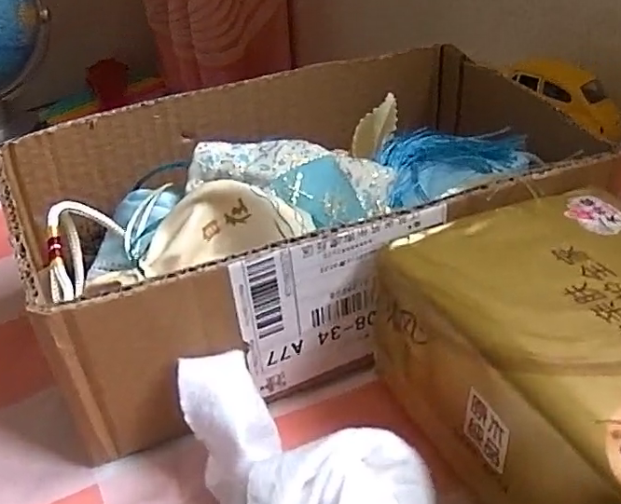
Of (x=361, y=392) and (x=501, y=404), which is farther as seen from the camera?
(x=361, y=392)

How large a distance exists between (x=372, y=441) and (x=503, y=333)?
0.045 metres

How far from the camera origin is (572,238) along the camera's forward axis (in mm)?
205

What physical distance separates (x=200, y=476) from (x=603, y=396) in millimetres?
128

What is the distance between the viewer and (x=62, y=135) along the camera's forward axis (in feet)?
0.952

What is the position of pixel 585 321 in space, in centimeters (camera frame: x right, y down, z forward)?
(7.2, 1.7, 17.3)

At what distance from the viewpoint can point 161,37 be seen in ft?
2.913

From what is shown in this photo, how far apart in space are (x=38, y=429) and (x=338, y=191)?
0.143 meters

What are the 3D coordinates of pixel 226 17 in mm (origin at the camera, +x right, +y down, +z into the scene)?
(-101, -283, 796)

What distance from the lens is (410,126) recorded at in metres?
0.362

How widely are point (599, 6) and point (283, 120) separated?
240 millimetres

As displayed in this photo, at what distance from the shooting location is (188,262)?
0.230m

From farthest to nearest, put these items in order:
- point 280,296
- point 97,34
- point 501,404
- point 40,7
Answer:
point 97,34, point 40,7, point 280,296, point 501,404

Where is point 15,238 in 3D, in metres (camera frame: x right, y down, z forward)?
(-0.095, -0.007, 0.210)

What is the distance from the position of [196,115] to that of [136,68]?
932mm

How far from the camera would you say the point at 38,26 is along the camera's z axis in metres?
0.932

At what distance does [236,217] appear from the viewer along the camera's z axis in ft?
0.783

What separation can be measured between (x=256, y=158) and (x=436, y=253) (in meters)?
0.089

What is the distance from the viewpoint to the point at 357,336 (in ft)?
0.772

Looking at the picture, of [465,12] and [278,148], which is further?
[465,12]

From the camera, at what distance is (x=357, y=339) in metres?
0.236

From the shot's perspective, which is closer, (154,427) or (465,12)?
(154,427)

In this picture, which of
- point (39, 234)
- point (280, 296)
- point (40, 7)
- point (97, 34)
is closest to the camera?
point (280, 296)
